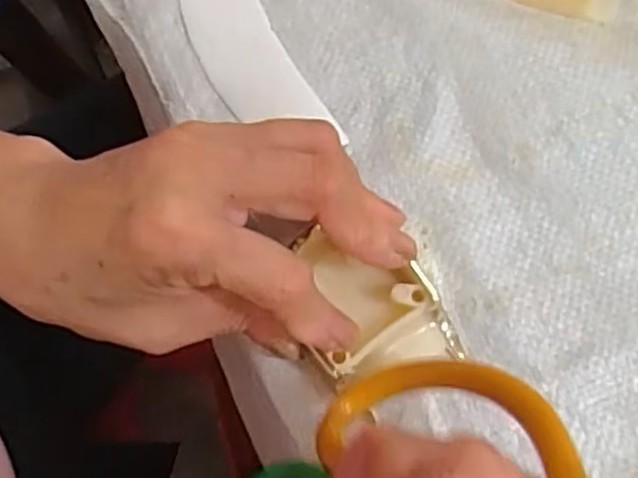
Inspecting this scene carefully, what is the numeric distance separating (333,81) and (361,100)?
0.049 ft

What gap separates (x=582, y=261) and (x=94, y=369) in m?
0.333

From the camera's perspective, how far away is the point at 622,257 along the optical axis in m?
0.254

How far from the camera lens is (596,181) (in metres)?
0.262

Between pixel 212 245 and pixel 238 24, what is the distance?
142mm

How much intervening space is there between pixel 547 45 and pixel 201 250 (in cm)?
17.5

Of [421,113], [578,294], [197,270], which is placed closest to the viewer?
[197,270]

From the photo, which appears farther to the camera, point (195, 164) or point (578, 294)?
point (578, 294)

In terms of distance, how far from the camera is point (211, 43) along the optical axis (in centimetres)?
29.4

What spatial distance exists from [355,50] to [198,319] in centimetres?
13.5

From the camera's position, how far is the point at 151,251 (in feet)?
0.632

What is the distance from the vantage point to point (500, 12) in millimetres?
287

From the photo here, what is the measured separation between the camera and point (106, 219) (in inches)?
7.78

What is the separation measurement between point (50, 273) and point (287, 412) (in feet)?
0.309

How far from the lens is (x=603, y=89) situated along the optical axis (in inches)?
10.44

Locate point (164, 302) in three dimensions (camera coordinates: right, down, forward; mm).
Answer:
(-47, 19, 220)

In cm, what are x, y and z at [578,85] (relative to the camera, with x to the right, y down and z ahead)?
(10.6, -6.3, 26.7)

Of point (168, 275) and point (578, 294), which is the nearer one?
point (168, 275)

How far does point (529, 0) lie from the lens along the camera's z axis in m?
0.291

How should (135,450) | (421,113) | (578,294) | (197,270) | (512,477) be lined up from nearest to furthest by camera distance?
(512,477) → (197,270) → (578,294) → (421,113) → (135,450)

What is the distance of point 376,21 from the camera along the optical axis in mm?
292

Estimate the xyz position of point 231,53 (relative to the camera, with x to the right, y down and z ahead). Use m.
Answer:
(-0.037, -0.079, 0.292)

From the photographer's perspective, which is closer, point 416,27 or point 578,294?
point 578,294
